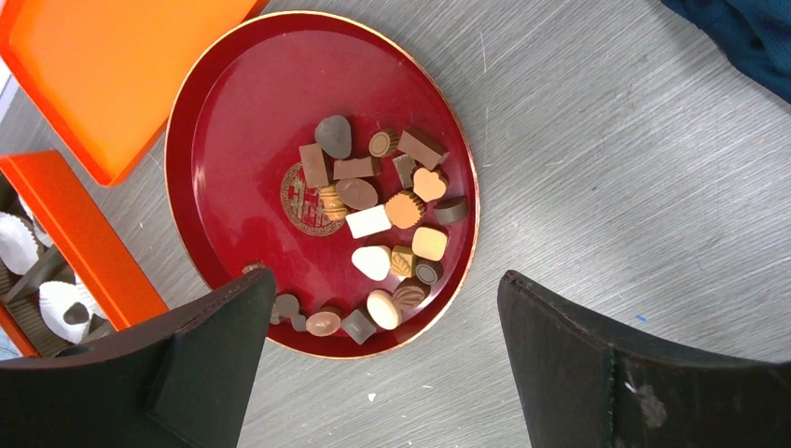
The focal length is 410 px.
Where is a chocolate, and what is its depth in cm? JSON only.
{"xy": [317, 168], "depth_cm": 33.9}
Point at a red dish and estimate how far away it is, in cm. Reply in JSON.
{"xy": [300, 67], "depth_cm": 33.6}
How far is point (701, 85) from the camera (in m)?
0.254
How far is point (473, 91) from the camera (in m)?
0.301
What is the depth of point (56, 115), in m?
0.445
